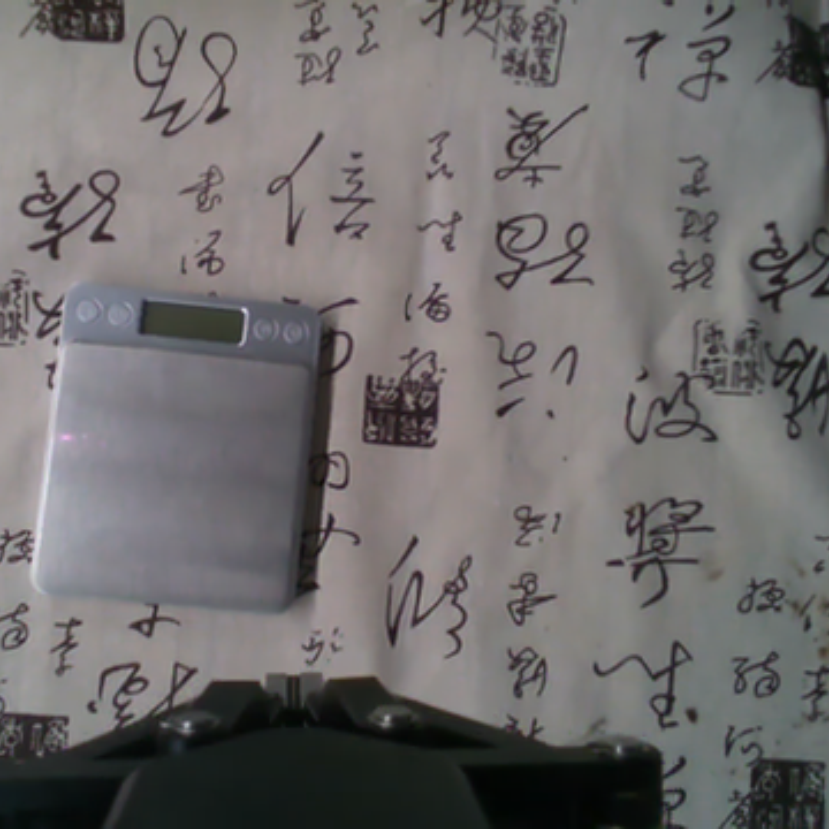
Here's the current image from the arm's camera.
How wide is the scale, for grasping purposes, in centimetres? Round it. Say it as you would aloud.
Ten centimetres.
Distance of the scale from the lens, in centimetres? Round it. Say it as you would aloud.
Forty-two centimetres.
